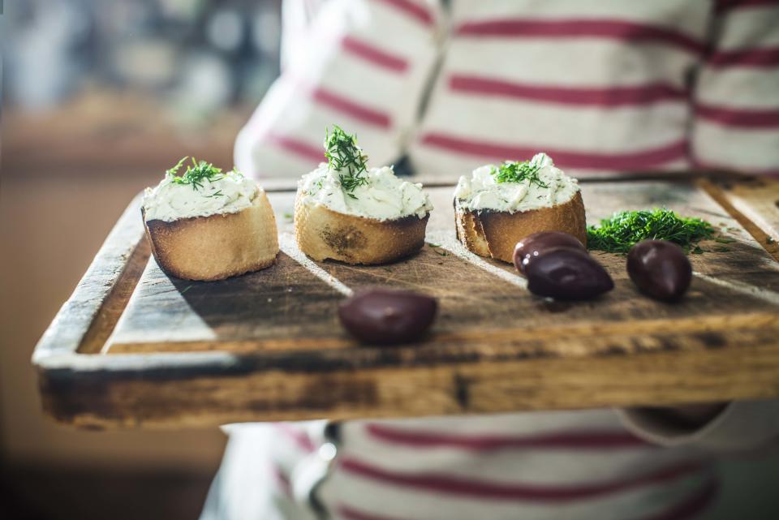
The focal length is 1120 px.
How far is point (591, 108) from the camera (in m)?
0.496
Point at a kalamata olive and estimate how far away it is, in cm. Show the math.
Position in the image: (387, 315)
Endpoints: (338, 316), (435, 314)
Size in the image = sqrt((435 - 338)^2 + (316 - 314)^2) = 97 px
True size: about 2.9 cm
Distance = focal length * true size / size in the image = 1120 * 2.9 / 97 = 33.5 cm
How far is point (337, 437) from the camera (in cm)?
47.6
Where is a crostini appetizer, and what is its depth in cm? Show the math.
Position in the image: (209, 224)
Endpoints: (143, 203), (277, 245)
Size in the image = sqrt((277 - 143)^2 + (245 - 203)^2) = 140 px
True size: about 4.9 cm
Distance = focal length * true size / size in the image = 1120 * 4.9 / 140 = 39.2 cm
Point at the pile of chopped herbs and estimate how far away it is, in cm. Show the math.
Position in the image: (647, 229)
Endpoints: (587, 232), (713, 227)
Size in the image = sqrt((713 - 587)^2 + (232 - 227)^2) = 126 px
True size: about 4.6 cm
Distance = focal length * true size / size in the image = 1120 * 4.6 / 126 = 40.9 cm
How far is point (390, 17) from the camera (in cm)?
50.7
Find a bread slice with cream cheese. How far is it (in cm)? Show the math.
Position in the image: (358, 209)
Endpoints: (298, 183), (423, 238)
Size in the image = sqrt((423 - 298)^2 + (238 - 183)^2) = 137 px
True size: about 4.9 cm
Distance = focal length * true size / size in the image = 1120 * 4.9 / 137 = 40.1 cm
